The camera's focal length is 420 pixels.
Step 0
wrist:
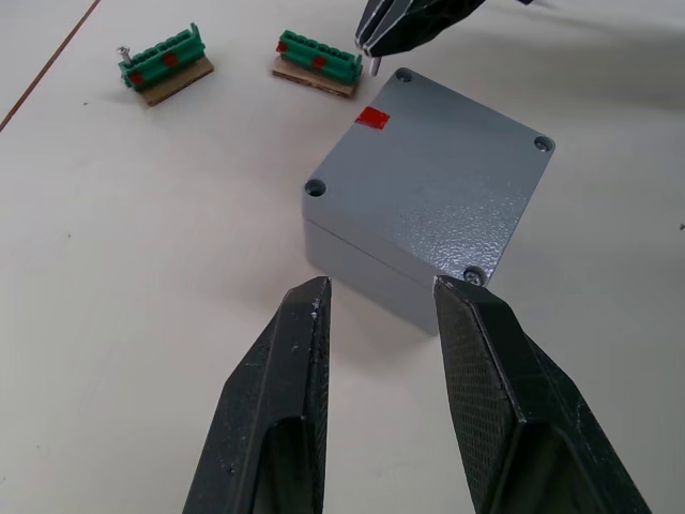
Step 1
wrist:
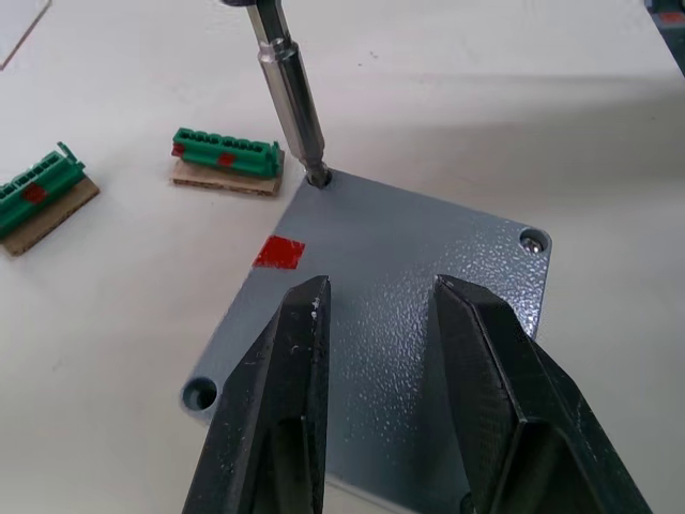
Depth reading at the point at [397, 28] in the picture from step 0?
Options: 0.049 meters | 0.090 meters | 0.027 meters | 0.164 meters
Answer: 0.164 meters
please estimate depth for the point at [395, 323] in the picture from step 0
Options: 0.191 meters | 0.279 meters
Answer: 0.191 meters
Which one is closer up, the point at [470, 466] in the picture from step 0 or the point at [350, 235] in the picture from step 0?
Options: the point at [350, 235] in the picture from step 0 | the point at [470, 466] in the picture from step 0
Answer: the point at [470, 466] in the picture from step 0
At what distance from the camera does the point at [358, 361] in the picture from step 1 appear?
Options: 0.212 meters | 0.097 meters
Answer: 0.097 meters
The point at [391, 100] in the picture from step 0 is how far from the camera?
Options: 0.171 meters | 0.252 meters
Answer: 0.171 meters
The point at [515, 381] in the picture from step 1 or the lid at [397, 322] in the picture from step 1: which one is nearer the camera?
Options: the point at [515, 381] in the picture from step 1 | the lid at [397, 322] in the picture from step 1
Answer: the point at [515, 381] in the picture from step 1
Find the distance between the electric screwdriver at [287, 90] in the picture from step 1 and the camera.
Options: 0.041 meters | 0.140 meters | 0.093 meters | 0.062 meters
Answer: 0.093 meters
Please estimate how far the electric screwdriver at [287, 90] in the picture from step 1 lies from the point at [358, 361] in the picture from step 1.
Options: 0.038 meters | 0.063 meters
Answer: 0.063 meters
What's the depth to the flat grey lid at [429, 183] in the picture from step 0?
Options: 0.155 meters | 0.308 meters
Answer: 0.155 meters
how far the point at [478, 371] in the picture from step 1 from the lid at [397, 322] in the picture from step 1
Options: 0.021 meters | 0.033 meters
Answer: 0.033 meters
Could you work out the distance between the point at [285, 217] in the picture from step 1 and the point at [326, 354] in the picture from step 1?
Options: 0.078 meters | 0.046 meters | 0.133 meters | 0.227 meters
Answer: 0.046 meters
